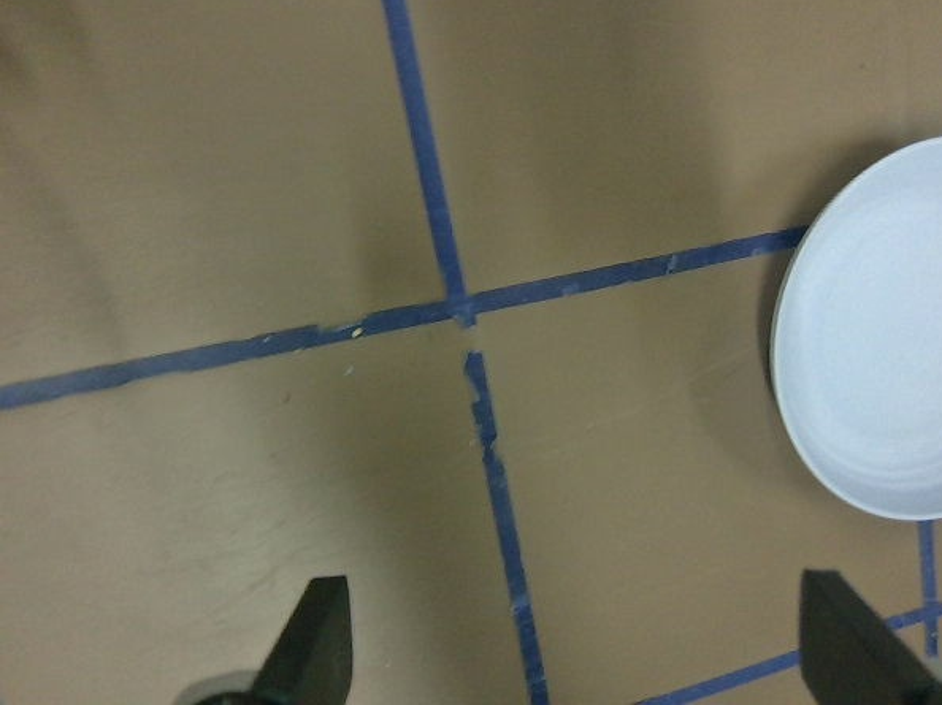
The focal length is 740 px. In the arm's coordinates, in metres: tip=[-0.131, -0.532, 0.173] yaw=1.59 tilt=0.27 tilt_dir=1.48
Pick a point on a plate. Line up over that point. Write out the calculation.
Plate: pixel (893, 328)
Spot straight below the gripper: (436, 399)
Error right in the image: about 0.244 m
Error up in the image: about 0.018 m
Image right, in the arm's axes = (cos(yaw), sin(yaw)) = (cos(1.59), sin(1.59)) = (-0.019, 1.000)
Image up, in the arm's axes = (-sin(yaw), cos(yaw)) = (-1.000, -0.019)
Move = error right * image right + error up * image up = 0.244 * (-0.019, 1.000) + 0.018 * (-1.000, -0.019) = (-0.023, 0.244) m
Goal = tip + move = (-0.131, -0.532) + (-0.023, 0.244) = (-0.154, -0.288) m
Distance to move = sqrt((-0.023)^2 + 0.244^2) = 0.245 m
Lined up before moving (within 0.02 m)? 0.245 >= 0.02, so no
